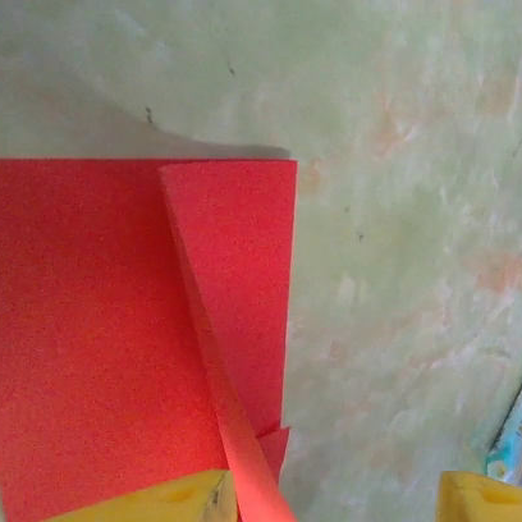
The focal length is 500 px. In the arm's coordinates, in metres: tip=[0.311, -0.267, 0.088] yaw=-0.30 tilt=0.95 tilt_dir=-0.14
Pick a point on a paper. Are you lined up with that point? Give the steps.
Paper: pixel (92, 376)
Going straight down, the gripper lands at: (119, 355)
Gap right in the image ≈ -0.007 m
Gap up in the image ≈ -0.003 m
Image right, in the arm's axes = (cos(yaw), sin(yaw)) = (cos(-0.30), sin(-0.30)) = (0.955, -0.296)
Image up, in the arm's axes = (-sin(yaw), cos(yaw)) = (0.296, 0.955)
Move = gap right × image right + gap up × image up = -0.007 × (0.955, -0.296) + (-0.003) × (0.296, 0.955) = (-0.008, -0.001) m
Target = tip + move = (0.311, -0.267) + (-0.008, -0.001) = (0.303, -0.268) m
Length of the move = √((-0.008)² + (-0.001)²) = 0.008 m
Lined up (within 0.02 m)? 0.008 < 0.02, so yes
